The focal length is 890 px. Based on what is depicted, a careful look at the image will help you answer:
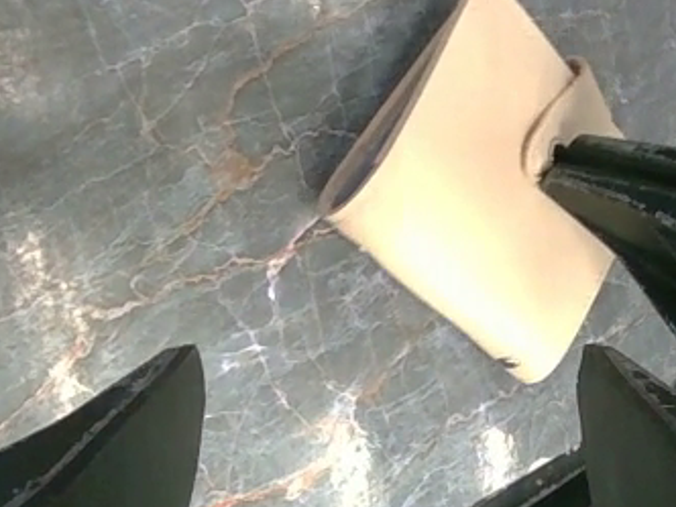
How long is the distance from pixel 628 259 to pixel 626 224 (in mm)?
16

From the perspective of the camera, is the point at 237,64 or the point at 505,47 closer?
the point at 237,64

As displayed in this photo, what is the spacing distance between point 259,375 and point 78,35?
0.307 feet

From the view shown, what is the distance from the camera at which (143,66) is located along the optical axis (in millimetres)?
186

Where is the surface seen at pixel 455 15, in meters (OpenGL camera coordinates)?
(0.030, 0.061, -0.223)

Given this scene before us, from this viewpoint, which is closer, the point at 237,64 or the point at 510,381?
the point at 237,64

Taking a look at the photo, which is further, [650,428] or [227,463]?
[227,463]

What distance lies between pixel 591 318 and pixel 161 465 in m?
0.219

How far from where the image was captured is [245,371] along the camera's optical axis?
222 millimetres

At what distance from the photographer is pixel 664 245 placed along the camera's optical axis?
22.0cm

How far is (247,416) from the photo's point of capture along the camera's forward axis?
8.91 inches

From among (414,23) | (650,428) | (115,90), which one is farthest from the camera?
(414,23)

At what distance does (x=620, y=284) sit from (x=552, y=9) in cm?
11.0

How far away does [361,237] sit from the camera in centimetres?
21.9

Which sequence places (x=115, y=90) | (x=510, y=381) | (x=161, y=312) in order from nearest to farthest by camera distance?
1. (x=115, y=90)
2. (x=161, y=312)
3. (x=510, y=381)

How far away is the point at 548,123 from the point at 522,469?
0.433ft

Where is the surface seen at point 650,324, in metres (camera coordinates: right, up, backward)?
(0.121, -0.028, -0.334)

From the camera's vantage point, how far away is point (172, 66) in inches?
7.45

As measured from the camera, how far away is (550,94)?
23.9cm

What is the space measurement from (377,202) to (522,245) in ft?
0.173

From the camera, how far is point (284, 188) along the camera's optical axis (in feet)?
0.703

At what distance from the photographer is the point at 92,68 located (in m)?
0.179

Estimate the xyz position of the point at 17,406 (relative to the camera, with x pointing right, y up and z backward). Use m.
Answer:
(-0.066, -0.032, -0.188)
